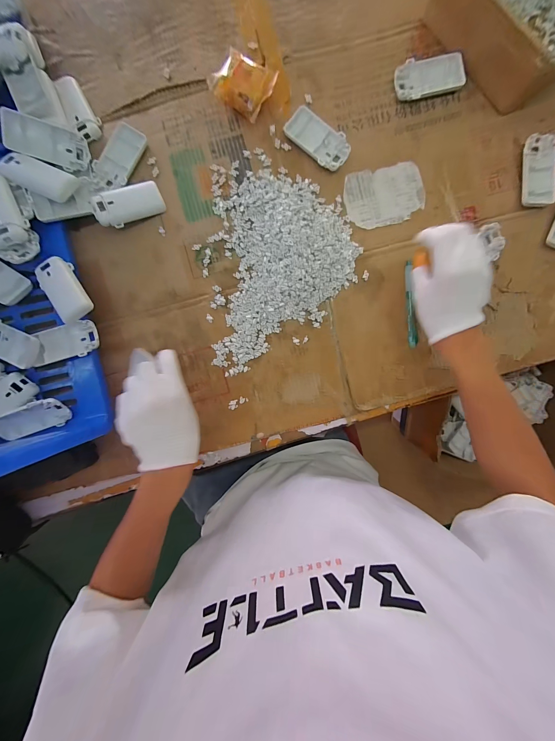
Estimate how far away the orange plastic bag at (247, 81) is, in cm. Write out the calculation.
Edge pixels: (210, 77), (261, 109)
True size ≈ 8.5 cm
Apparent size = √((261 - 210)² + (109 - 77)²) = 60 px
Focal length ≈ 270 px
Depth = focal length · true size / apparent size = 270 · 8.5 / 60 = 38.2 cm
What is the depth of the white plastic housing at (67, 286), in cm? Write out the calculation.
Edge pixels: (47, 259), (80, 319)
True size ≈ 9.5 cm
Apparent size = √((80 - 47)² + (319 - 259)²) = 68 px
Depth = focal length · true size / apparent size = 270 · 9.5 / 68 = 37.7 cm
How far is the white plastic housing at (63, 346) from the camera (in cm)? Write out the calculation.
Edge pixels: (34, 366), (94, 324)
True size ≈ 10.3 cm
Apparent size = √((94 - 34)² + (366 - 324)²) = 73 px
Depth = focal length · true size / apparent size = 270 · 10.3 / 73 = 38.1 cm
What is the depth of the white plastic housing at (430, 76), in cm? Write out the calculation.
Edge pixels: (393, 84), (465, 70)
True size ≈ 10.6 cm
Apparent size = √((465 - 393)² + (84 - 70)²) = 73 px
Depth = focal length · true size / apparent size = 270 · 10.6 / 73 = 39.2 cm
